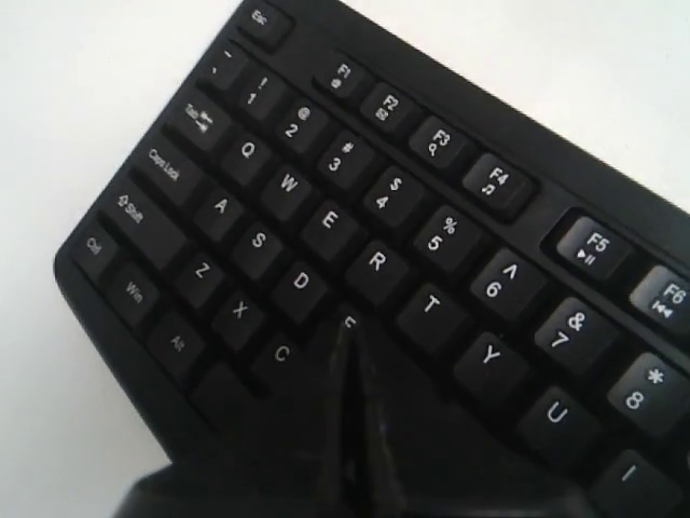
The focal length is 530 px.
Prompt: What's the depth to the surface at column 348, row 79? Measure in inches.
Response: 6.3 in

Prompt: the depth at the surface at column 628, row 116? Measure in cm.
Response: 15.0 cm

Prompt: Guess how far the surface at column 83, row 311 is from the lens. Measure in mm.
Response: 188 mm

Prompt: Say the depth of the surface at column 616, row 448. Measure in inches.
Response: 4.7 in

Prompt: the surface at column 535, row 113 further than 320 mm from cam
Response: nope

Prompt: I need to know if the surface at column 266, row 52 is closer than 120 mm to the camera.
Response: nope

